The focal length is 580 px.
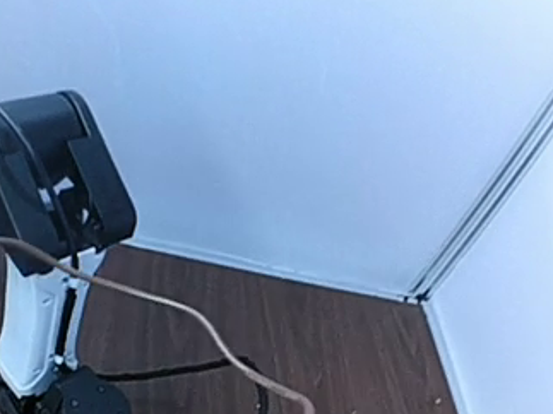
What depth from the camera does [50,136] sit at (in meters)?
0.36

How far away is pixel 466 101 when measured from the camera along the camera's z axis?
797mm

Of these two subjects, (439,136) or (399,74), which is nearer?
(399,74)

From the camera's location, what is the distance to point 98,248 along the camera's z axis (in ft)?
1.24

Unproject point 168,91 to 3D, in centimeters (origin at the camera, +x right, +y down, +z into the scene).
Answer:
(-14.1, -15.1, 74.3)

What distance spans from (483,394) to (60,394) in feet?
2.13

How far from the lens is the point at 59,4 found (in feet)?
2.12

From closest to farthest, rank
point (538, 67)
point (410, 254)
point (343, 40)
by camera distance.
point (343, 40) < point (538, 67) < point (410, 254)

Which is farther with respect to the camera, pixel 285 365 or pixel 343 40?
pixel 285 365

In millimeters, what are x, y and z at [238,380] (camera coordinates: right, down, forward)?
(-49, 223, 723)

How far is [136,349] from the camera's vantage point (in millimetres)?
694

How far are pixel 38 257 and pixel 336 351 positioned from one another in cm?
57.5

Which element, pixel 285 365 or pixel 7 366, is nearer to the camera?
pixel 7 366

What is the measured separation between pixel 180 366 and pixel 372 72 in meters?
0.46

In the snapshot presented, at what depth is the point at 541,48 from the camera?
2.452ft

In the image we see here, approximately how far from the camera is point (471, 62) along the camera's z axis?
0.76m

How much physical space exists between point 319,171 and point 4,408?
546mm

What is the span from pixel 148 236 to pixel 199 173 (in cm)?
14.5

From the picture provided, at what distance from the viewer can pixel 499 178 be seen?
890mm

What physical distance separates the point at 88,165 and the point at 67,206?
32 millimetres

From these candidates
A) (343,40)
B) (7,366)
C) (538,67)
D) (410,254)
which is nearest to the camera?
(7,366)

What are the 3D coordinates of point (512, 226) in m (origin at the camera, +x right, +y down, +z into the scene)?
(0.371, 0.031, 0.864)

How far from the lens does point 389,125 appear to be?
812 millimetres
